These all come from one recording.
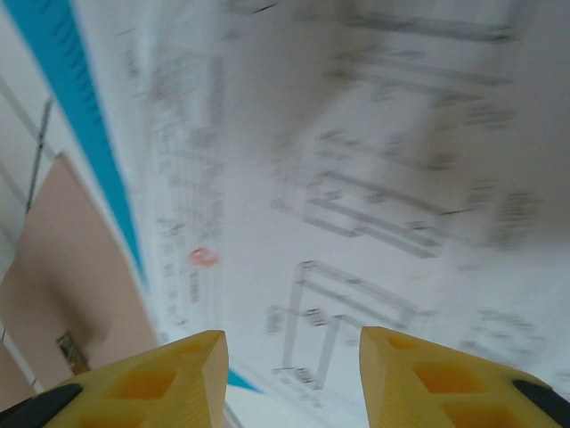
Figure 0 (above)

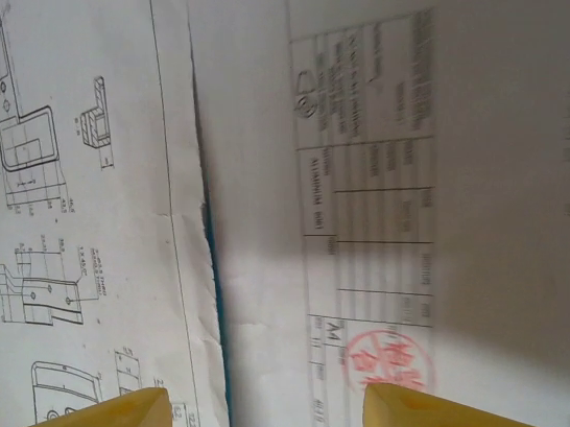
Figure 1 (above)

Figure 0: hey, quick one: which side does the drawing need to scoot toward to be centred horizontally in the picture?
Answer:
left
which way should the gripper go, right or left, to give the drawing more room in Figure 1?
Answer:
right
